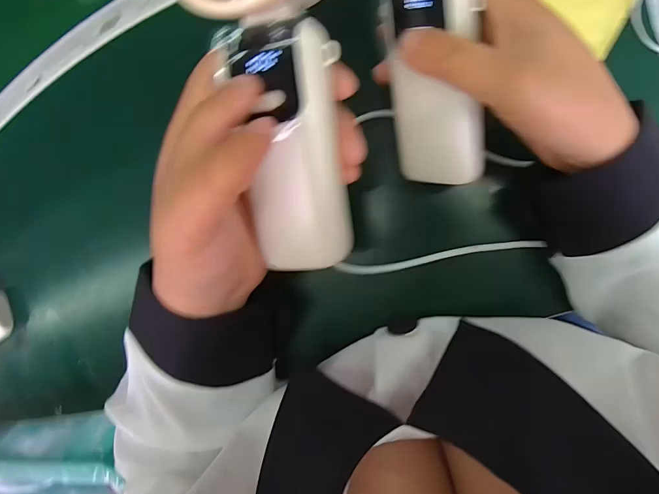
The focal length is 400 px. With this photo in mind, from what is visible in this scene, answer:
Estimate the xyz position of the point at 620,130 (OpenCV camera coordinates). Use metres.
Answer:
(0.117, -0.053, 0.131)

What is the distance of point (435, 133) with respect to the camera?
18.0cm

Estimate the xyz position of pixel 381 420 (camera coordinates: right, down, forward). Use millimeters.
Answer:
(22, 78, 169)

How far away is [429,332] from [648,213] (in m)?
0.137

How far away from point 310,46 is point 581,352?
19.1 cm

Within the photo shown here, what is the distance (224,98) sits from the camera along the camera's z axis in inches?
5.01

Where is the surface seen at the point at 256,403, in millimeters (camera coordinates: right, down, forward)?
(-48, 94, 232)

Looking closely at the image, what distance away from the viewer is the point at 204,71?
150 millimetres

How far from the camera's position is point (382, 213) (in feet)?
1.001

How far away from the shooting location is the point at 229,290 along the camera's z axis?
0.580 feet

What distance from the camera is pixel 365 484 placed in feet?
0.539

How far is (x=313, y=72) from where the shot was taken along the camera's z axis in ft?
0.463

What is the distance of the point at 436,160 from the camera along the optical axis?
0.619ft

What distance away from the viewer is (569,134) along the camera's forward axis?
0.436 ft
